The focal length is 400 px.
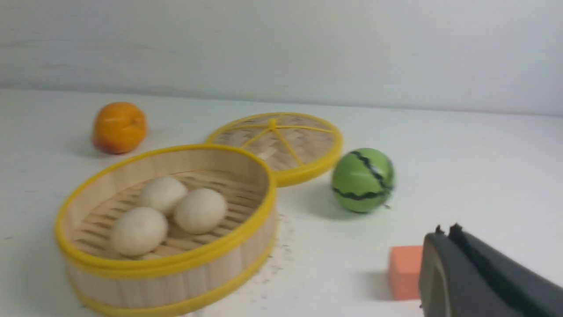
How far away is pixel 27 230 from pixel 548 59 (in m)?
0.816

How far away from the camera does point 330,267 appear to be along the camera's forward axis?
0.394 metres

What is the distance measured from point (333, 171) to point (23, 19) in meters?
0.780

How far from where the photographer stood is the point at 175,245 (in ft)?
1.287

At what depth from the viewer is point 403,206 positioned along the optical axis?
473 mm

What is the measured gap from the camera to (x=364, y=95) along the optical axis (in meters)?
0.758

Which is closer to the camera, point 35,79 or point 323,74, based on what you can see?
point 323,74

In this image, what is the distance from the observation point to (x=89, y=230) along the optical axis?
1.356ft

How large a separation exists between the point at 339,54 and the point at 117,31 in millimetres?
449

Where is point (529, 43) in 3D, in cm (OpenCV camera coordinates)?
(39.3, -20.1, 65.7)

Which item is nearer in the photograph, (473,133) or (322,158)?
(322,158)

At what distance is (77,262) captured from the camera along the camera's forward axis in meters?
0.342

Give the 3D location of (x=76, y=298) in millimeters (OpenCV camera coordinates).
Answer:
(-207, 128, 389)

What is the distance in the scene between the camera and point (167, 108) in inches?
31.93

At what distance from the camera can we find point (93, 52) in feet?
2.772

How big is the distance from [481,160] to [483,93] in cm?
21.3

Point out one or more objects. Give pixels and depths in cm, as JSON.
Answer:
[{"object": "basket", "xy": [176, 259], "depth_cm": 33.0}]
